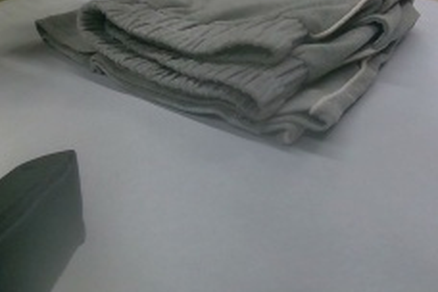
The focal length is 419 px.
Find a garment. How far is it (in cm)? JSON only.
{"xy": [245, 52], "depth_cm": 22.7}
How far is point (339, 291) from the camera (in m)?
0.15
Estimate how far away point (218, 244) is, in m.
0.17
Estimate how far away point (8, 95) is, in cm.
26.0
